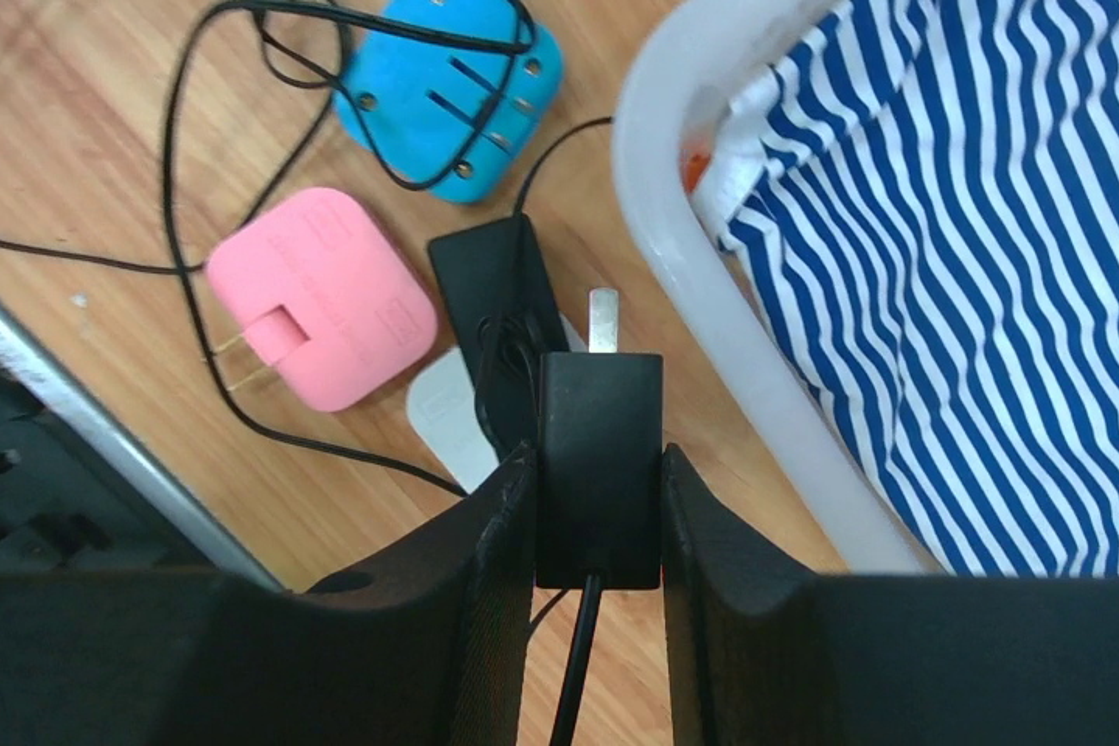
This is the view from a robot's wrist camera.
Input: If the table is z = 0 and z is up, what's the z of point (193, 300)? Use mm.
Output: 0
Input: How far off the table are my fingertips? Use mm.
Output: 106
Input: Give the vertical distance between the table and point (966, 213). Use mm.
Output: 39
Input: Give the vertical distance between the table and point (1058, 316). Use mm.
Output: 44
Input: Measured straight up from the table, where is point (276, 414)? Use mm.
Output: 0
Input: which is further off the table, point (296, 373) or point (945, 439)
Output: point (945, 439)
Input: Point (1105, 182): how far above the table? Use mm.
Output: 48
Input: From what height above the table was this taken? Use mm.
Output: 248
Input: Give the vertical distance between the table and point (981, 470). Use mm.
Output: 43
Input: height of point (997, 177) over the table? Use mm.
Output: 41
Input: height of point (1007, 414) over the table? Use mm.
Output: 42
